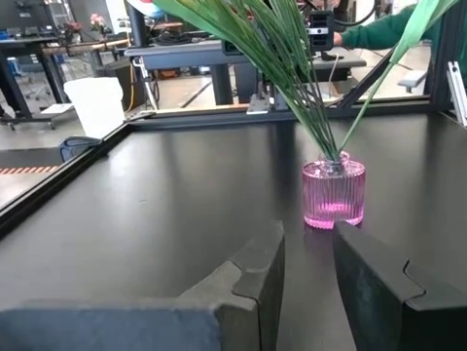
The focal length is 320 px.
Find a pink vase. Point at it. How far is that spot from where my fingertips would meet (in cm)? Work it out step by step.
Where the fingertips would meet: pixel (310, 233), depth ≈ 11.0 cm
Pink vase: pixel (334, 191), depth ≈ 32.6 cm
Forward = object depth − fingertip depth = 32.6 − 11.0 = 21.6 cm
Right of the fingertips ≈ 4.5 cm
Down from the fingertips ≈ -0.6 cm
Distance = √(forward² + right² + down²) = √(21.6² + 4.5² + (-0.6)²) = 22.1 cm
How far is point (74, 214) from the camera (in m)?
0.43
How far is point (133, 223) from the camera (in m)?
0.40
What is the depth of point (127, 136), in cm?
69.6
